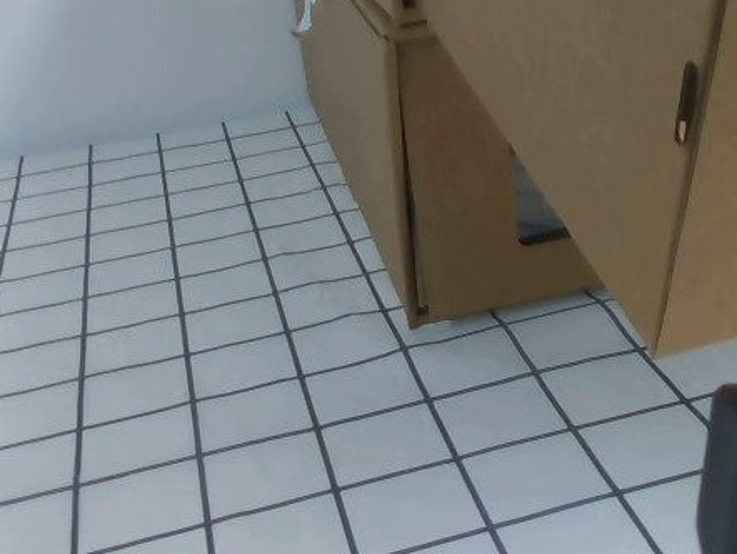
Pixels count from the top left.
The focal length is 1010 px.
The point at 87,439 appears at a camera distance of 41.8 centimetres.
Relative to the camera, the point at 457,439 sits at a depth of 38.6 centimetres.
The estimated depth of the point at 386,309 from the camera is 47.4 centimetres.
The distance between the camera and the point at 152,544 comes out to 36.0 centimetres.
